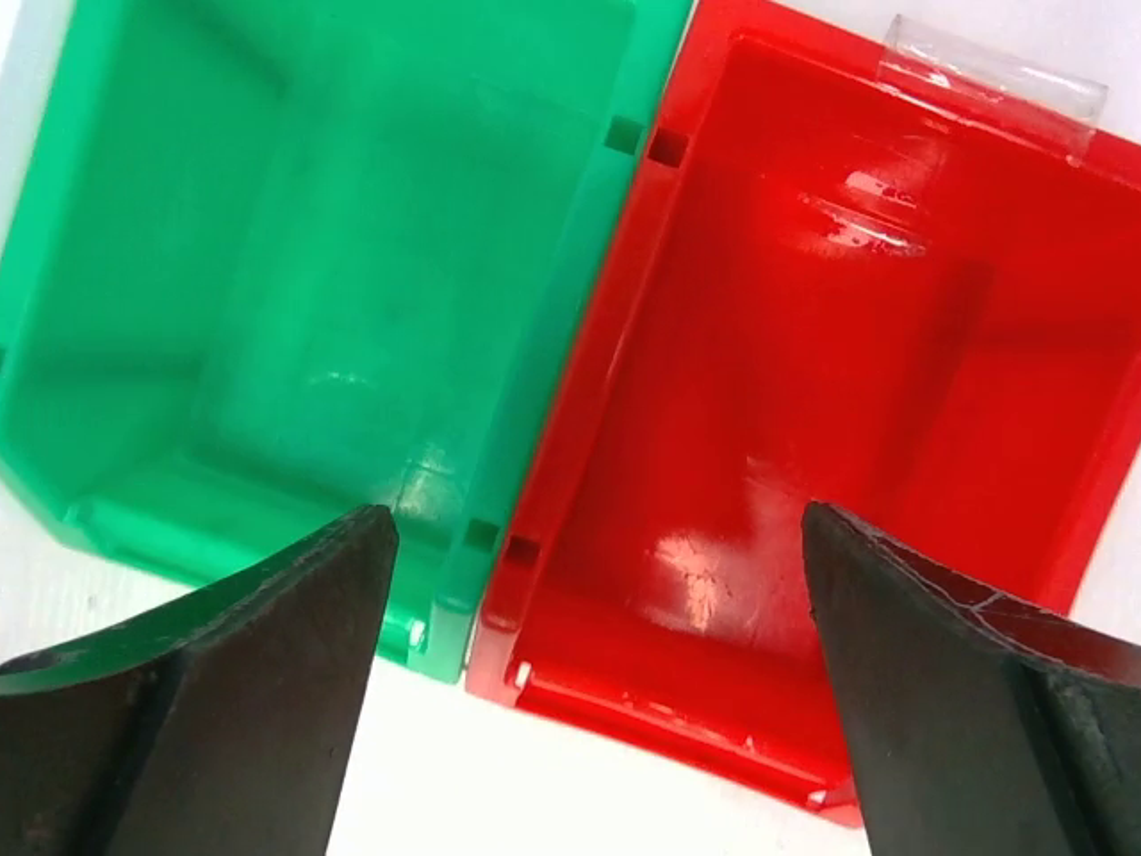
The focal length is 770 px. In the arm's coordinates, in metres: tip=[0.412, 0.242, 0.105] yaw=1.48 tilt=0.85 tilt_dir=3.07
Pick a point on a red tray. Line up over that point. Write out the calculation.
Red tray: at (890, 321)
Spot straight below the gripper: (602, 474)
Error right in the picture ~ 0.088 m
Error up in the picture ~ 0.047 m
Picture right, in the arm's axes = (cos(yaw), sin(yaw)) = (cos(1.48), sin(1.48)) = (0.091, 0.996)
Picture up, in the arm's axes = (-sin(yaw), cos(yaw)) = (-0.996, 0.091)
Move = error right * picture right + error up * picture up = 0.088 * (0.091, 0.996) + 0.047 * (-0.996, 0.091) = (-0.039, 0.092) m
Goal = tip + move = (0.412, 0.242) + (-0.039, 0.092) = (0.373, 0.334) m
Length of the move = sqrt((-0.039)**2 + 0.092**2) = 0.100 m
Lined up before moving (within 0.02 m)? 0.100 >= 0.02, so no
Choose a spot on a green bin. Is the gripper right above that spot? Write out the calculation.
Green bin: at (328, 170)
Spot straight below the gripper: (602, 474)
Error right in the picture ~ -0.085 m
Error up in the picture ~ 0.093 m
Picture right, in the arm's axes = (cos(yaw), sin(yaw)) = (cos(1.48), sin(1.48)) = (0.091, 0.996)
Picture up, in the arm's axes = (-sin(yaw), cos(yaw)) = (-0.996, 0.091)
Move = error right * picture right + error up * picture up = -0.085 * (0.091, 0.996) + 0.093 * (-0.996, 0.091) = (-0.100, -0.076) m
Goal = tip + move = (0.412, 0.242) + (-0.100, -0.076) = (0.312, 0.166) m
Length of the move = sqrt((-0.100)**2 + (-0.076)**2) = 0.126 m
Lined up (within 0.02 m)? 0.126 >= 0.02, so no
